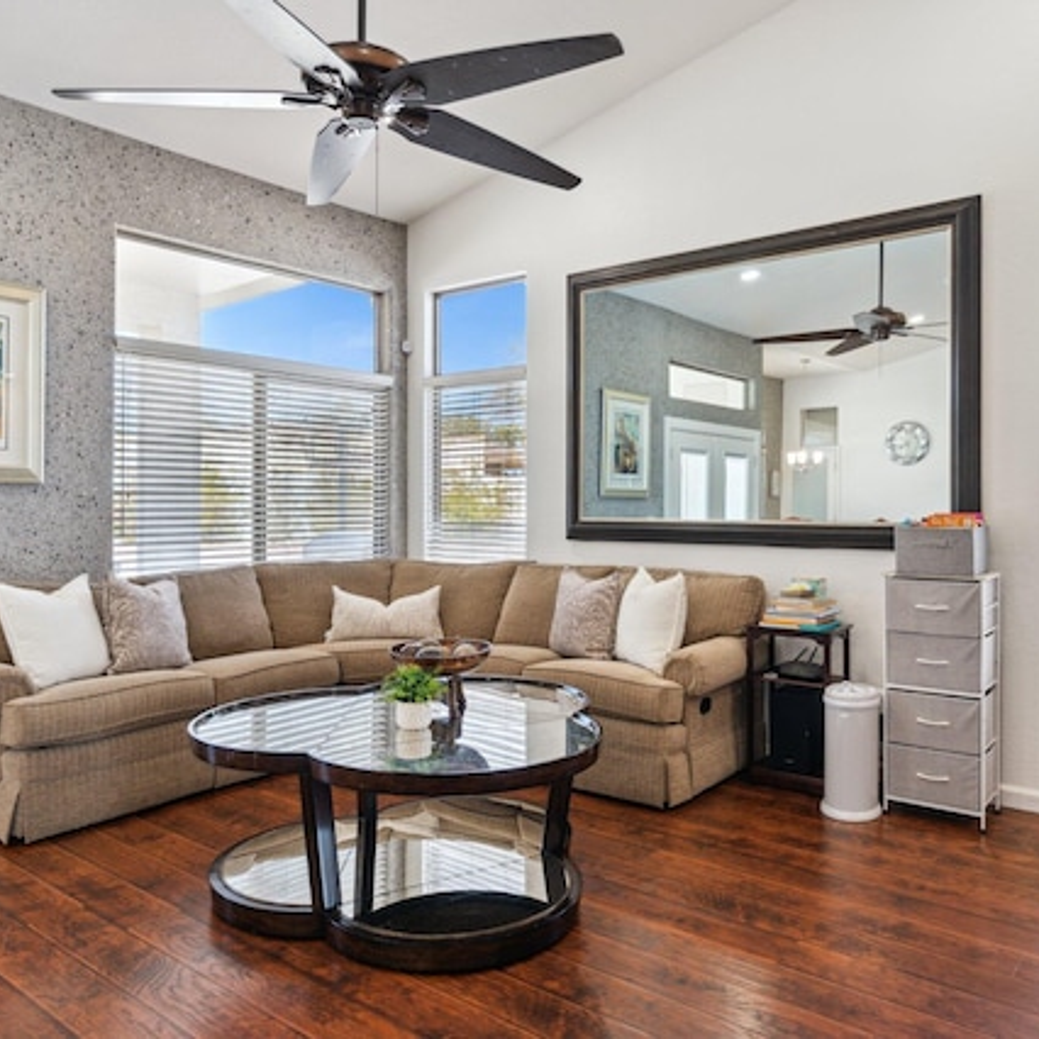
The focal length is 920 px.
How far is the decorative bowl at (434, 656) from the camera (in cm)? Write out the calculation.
Opposite edges: (391, 655), (489, 655)
Real size ≈ 32.9 cm
Apparent size = 489 − 391 = 98 px
Distance = focal length × real size ÷ apparent size = 920 × 32.9 ÷ 98 = 308.9 cm
